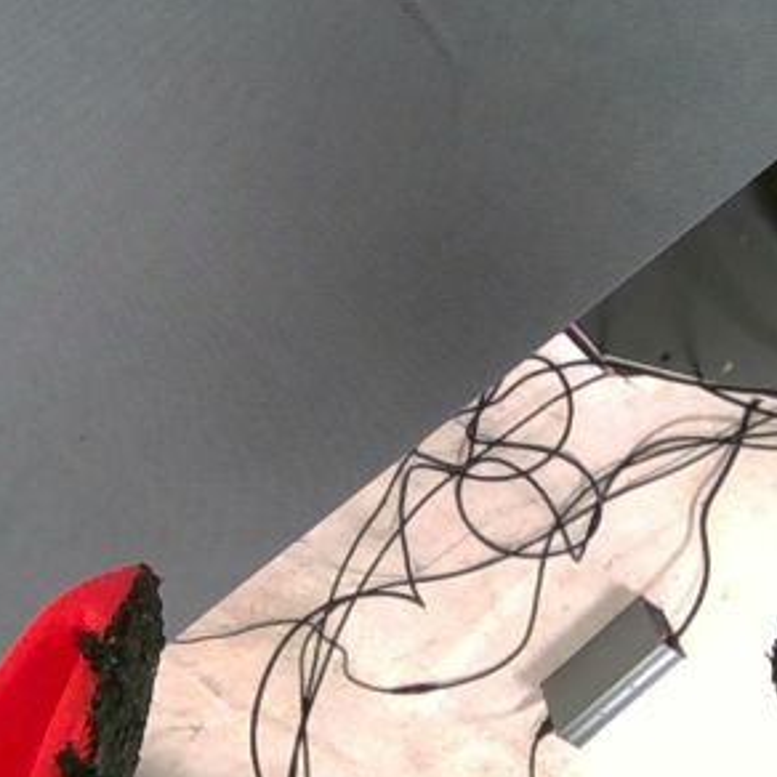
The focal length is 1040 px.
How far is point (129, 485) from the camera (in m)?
0.26
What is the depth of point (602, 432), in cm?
131.9
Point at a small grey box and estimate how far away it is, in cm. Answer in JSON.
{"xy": [610, 671], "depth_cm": 143.8}
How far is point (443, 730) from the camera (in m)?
1.54
